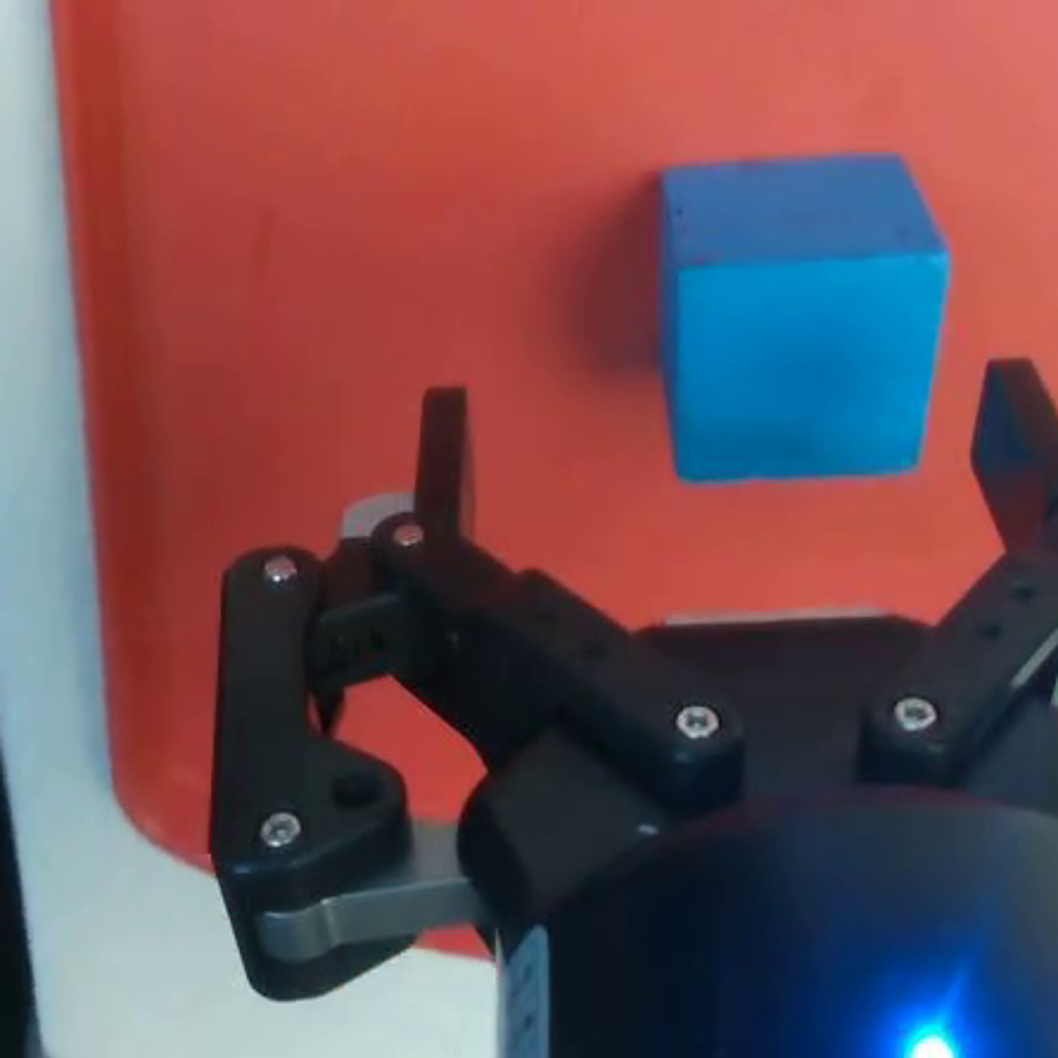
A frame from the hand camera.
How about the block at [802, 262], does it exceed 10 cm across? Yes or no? No
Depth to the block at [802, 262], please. The block at [802, 262] sits about 25.8 cm away.
